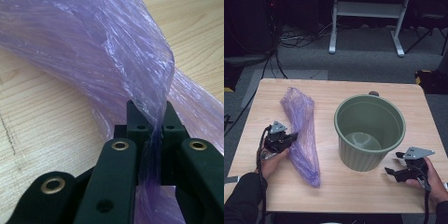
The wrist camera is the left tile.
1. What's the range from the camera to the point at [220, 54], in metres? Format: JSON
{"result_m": 0.187}
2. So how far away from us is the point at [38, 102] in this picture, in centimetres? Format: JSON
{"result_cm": 14.6}
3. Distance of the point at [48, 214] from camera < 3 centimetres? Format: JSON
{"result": false}
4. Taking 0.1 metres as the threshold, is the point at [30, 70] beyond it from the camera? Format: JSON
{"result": true}
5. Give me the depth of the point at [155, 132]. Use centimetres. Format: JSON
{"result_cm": 8.5}
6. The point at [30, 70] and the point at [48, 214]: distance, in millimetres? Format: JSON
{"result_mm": 133}
